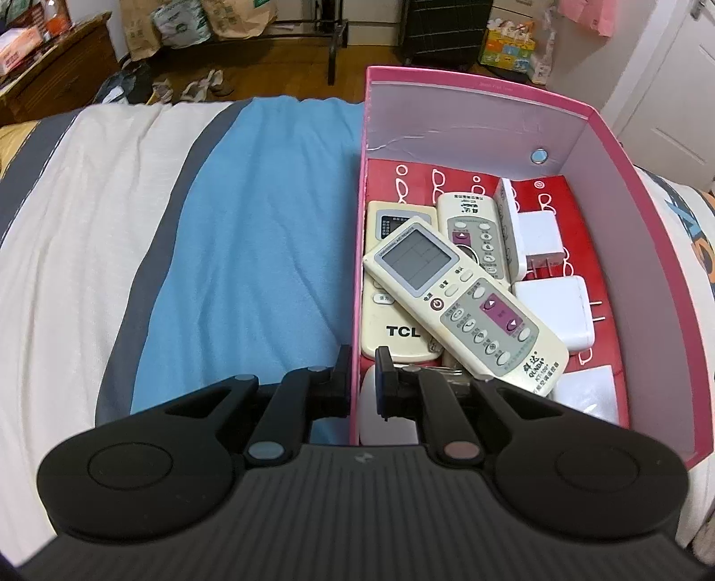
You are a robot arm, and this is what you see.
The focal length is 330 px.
<question>Estimate depth: the spot at pixel (x=271, y=240).
[A] 186 centimeters
[B] 50 centimeters
[C] 26 centimeters
[D] 97 centimeters</question>
<answer>C</answer>
<question>Depth of the spot at pixel (x=159, y=155) from the viewer?
[A] 16 centimeters
[B] 31 centimeters
[C] 8 centimeters</question>
<answer>B</answer>
<question>depth from camera for the spot at pixel (x=105, y=183)
[A] 18 centimeters
[B] 45 centimeters
[C] 29 centimeters</question>
<answer>C</answer>
<question>Tell me how far it is between the spot at pixel (x=271, y=240) and the spot at pixel (x=159, y=155).
[A] 19 centimeters
[B] 33 centimeters</question>
<answer>A</answer>
<question>What's the depth of the spot at pixel (x=256, y=189) in this frame?
[A] 29 centimeters
[B] 16 centimeters</question>
<answer>A</answer>
<question>the depth at the spot at pixel (x=602, y=367)?
[A] 35 centimeters
[B] 9 centimeters
[C] 70 centimeters
[D] 17 centimeters</question>
<answer>D</answer>
